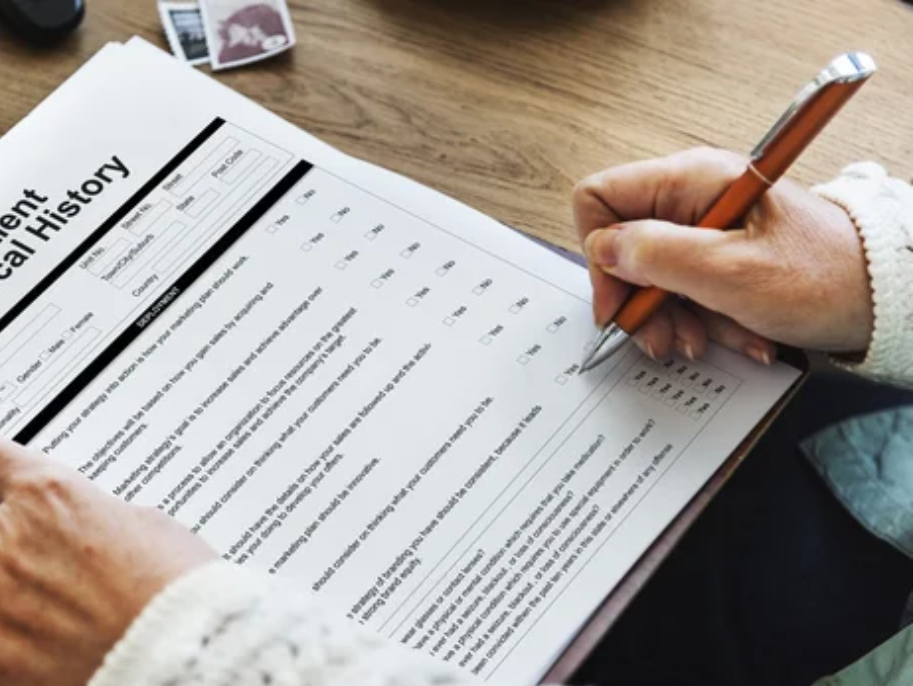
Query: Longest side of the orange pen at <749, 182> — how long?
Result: 5.2 in
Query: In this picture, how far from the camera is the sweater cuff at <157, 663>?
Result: 19.4 in
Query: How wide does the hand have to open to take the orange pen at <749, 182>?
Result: 0.4 in
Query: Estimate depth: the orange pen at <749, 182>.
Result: 22.2 in
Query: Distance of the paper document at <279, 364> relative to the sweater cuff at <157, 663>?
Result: 4.9 in
